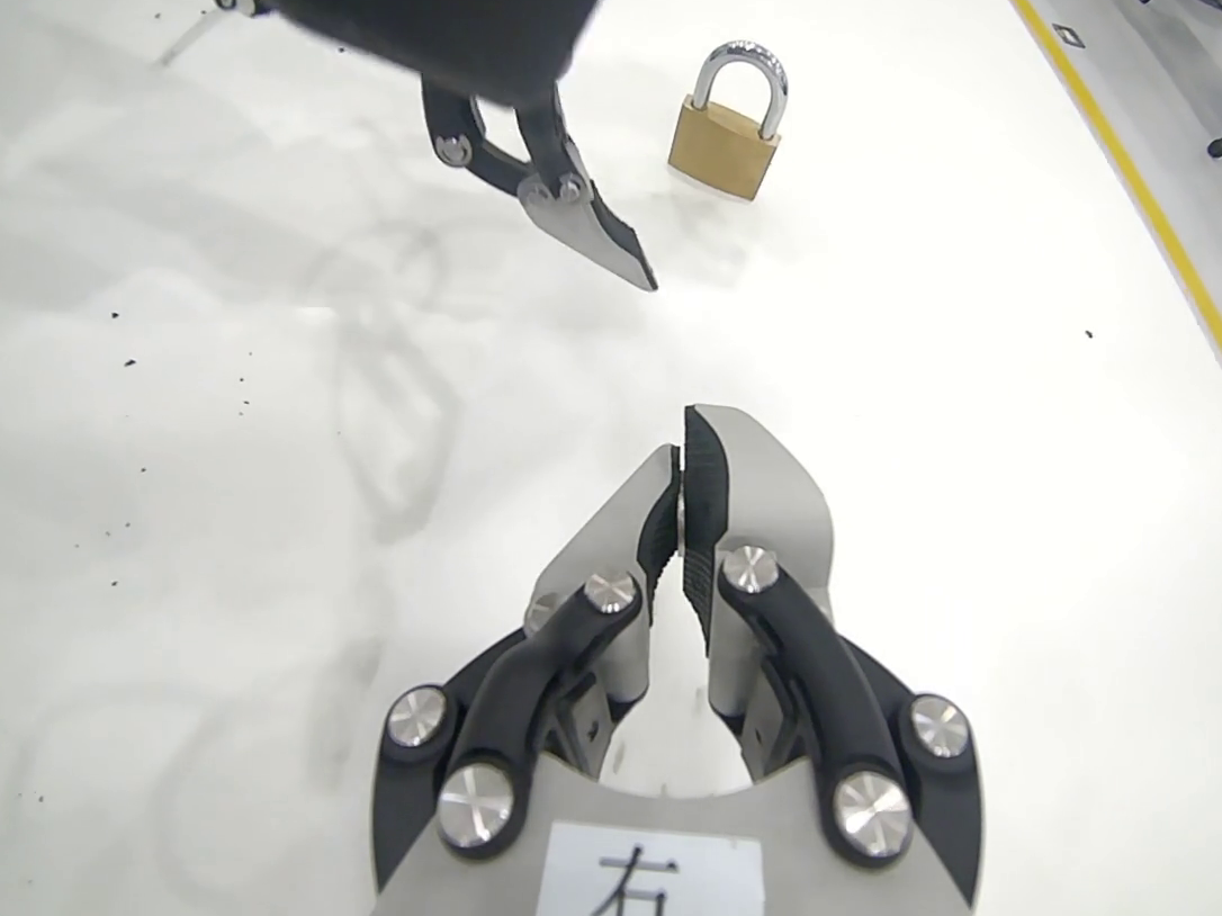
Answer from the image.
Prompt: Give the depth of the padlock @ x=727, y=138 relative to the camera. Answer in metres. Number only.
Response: 0.230

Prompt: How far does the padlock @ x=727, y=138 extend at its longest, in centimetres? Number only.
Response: 6.0

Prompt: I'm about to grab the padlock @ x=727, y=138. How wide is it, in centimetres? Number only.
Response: 4.2

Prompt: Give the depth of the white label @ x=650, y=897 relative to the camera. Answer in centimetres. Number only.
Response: 4.9

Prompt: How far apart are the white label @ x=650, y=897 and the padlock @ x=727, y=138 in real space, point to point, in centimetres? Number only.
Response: 25.3

